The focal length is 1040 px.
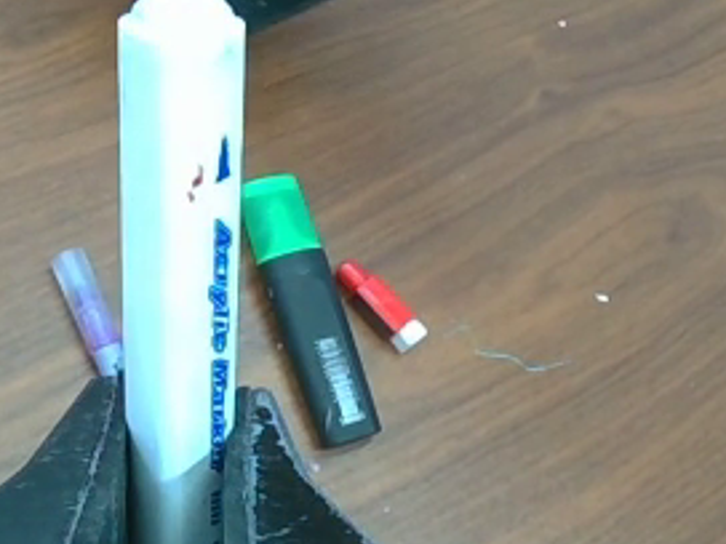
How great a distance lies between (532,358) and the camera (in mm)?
433

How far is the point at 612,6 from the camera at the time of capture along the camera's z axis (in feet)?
1.719

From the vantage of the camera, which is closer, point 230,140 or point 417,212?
point 230,140

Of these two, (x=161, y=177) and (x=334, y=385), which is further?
(x=334, y=385)

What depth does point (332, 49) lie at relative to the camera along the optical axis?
1.491ft

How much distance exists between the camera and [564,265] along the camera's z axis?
45.6 centimetres

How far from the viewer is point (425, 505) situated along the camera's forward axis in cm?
39.3

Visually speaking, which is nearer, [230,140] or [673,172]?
[230,140]

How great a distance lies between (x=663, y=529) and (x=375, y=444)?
122 mm

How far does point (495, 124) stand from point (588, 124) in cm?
4.8

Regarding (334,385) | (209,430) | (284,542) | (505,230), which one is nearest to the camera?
(284,542)

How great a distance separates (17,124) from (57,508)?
0.322 m

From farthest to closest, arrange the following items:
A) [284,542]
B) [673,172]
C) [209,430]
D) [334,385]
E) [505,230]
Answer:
[673,172], [505,230], [334,385], [209,430], [284,542]

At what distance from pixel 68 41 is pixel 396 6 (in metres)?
0.152

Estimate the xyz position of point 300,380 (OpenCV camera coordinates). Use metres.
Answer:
(-0.024, 0.040, 0.386)

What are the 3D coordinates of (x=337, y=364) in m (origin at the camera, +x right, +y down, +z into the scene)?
(-0.010, 0.034, 0.385)

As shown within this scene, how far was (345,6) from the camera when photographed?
0.467m

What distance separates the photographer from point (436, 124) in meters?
0.460

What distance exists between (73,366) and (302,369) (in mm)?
83

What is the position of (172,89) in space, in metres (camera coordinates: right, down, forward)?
(-0.018, -0.017, 0.097)

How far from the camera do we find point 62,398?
359mm

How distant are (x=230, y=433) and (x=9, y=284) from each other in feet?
0.890

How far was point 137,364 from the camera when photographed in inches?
4.36
